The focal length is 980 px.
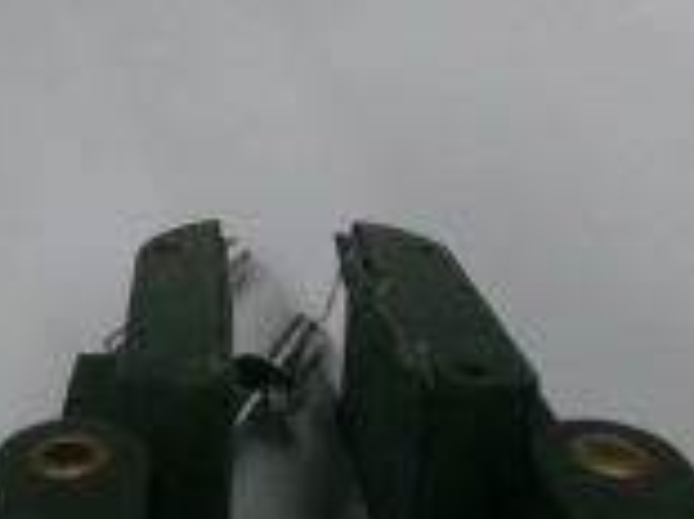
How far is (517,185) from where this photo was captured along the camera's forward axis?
0.130 metres

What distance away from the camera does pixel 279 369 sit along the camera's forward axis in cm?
11.4

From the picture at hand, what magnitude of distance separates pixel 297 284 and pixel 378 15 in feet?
0.149

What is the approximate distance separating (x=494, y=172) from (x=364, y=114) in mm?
19

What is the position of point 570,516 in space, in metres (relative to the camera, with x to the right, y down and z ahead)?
(0.014, 0.016, 0.064)

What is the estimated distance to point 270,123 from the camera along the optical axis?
0.442ft

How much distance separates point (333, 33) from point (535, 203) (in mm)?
39

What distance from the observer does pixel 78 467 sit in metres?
0.065

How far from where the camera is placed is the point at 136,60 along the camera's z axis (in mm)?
140

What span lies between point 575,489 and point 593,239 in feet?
0.210

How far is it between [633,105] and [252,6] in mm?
55

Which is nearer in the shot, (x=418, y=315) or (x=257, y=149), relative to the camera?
(x=418, y=315)

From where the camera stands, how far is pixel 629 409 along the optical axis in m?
0.116

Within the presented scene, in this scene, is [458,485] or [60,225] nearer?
[458,485]

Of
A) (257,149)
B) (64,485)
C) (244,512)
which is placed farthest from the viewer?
(257,149)

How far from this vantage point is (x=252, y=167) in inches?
5.17

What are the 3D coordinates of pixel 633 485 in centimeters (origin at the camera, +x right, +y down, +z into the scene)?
(1.8, 1.5, 6.7)

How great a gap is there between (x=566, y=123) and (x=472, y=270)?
26 mm

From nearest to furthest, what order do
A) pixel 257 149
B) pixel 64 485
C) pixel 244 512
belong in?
pixel 64 485, pixel 244 512, pixel 257 149

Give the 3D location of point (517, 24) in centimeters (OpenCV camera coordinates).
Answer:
(2.4, -3.4, 14.3)

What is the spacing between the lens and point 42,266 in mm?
124

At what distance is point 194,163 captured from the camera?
0.132m
